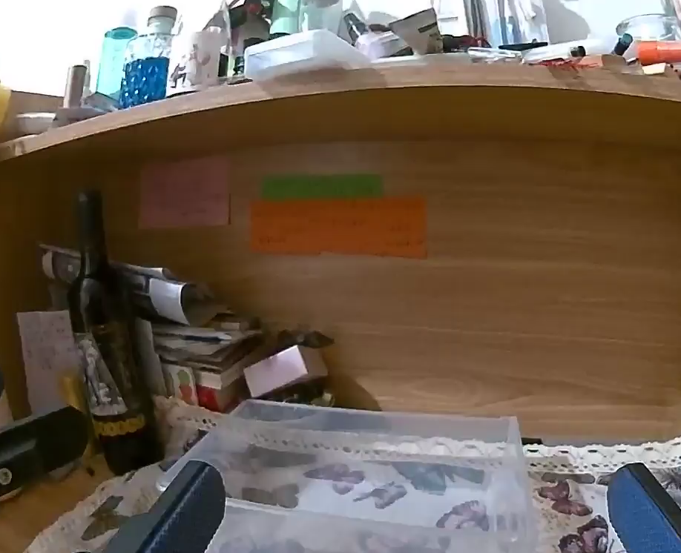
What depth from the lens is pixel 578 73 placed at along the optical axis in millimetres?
232

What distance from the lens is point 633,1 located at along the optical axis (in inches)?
15.53

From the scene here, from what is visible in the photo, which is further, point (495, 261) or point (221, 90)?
point (495, 261)

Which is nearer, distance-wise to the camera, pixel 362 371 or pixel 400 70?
pixel 400 70

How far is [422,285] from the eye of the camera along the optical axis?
501 mm

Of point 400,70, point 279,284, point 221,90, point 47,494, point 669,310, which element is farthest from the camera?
point 279,284

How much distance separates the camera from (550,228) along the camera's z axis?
45.0 cm

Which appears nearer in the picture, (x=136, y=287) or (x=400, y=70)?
(x=400, y=70)

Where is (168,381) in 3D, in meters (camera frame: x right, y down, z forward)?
(-0.197, 0.110, 0.481)

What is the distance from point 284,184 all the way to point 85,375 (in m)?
0.305

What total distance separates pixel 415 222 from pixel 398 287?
0.247 ft

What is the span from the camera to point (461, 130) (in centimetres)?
41.2

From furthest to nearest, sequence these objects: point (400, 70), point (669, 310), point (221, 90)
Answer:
point (669, 310), point (221, 90), point (400, 70)

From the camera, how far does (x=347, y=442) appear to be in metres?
0.451

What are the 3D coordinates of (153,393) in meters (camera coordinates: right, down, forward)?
(-0.212, 0.121, 0.469)

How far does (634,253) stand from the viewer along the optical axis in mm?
422

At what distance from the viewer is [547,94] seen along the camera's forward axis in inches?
10.09

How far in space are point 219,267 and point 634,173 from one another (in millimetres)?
500

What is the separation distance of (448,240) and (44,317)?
1.576ft

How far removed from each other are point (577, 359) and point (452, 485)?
0.207m

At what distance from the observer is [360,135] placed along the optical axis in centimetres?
46.9

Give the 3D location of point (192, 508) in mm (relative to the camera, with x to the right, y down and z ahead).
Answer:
(-34, 49, 87)

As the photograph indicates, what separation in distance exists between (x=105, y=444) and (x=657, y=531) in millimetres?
495
